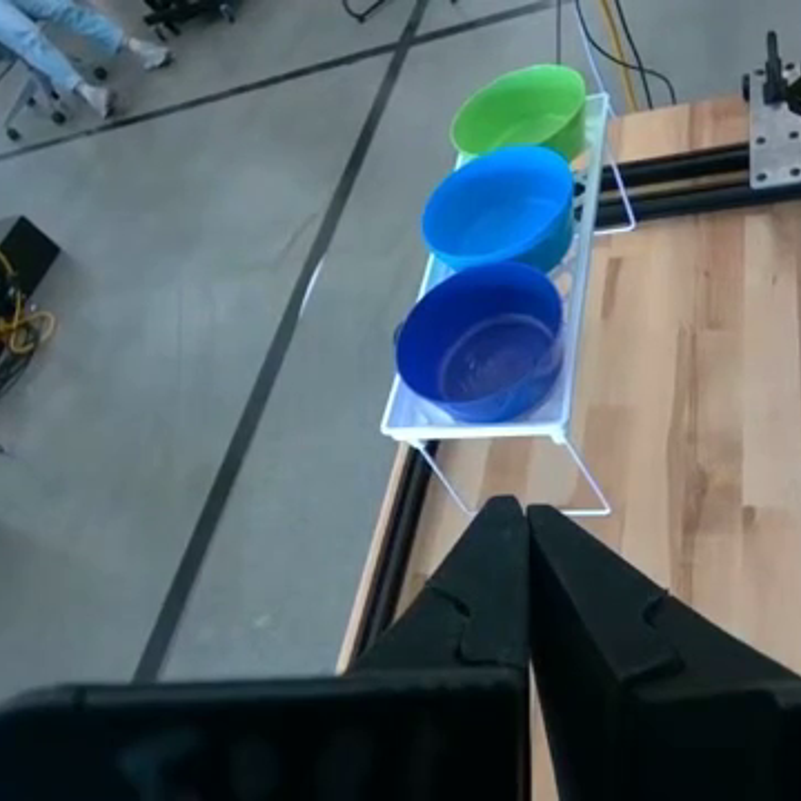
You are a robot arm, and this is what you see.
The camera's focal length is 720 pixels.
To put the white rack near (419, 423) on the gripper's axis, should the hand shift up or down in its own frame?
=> down
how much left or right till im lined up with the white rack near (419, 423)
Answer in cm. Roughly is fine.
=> 4 centimeters to the left
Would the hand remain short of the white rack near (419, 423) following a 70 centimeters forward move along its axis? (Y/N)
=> N
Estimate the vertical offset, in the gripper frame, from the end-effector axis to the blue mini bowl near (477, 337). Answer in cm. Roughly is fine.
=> 8 centimeters down
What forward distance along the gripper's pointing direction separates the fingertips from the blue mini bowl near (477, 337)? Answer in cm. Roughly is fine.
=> 43 centimeters
